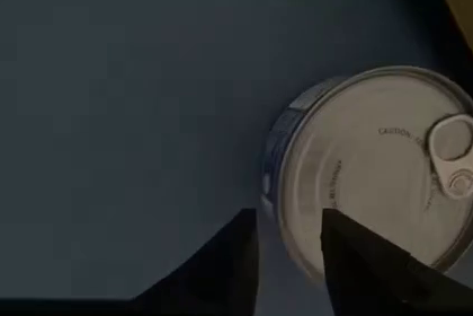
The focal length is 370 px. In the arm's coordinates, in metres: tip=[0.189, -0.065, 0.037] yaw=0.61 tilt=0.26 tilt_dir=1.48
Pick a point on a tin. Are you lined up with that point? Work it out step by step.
Tin: at (382, 169)
Spot straight below the gripper: (278, 208)
Gap right in the image ~ 0.038 m
Gap up in the image ~ 0.011 m
Image right, in the arm's axes = (cos(yaw), sin(yaw)) = (cos(0.61), sin(0.61)) = (0.820, 0.573)
Image up, in the arm's axes = (-sin(yaw), cos(yaw)) = (-0.573, 0.820)
Move = gap right * image right + gap up * image up = 0.038 * (0.820, 0.573) + 0.011 * (-0.573, 0.820) = (0.025, 0.031) m
Goal = tip + move = (0.189, -0.065) + (0.025, 0.031) = (0.214, -0.034) m
Distance to move = sqrt(0.025**2 + 0.031**2) = 0.040 m
Lined up (within 0.02 m)? 0.040 >= 0.02, so no
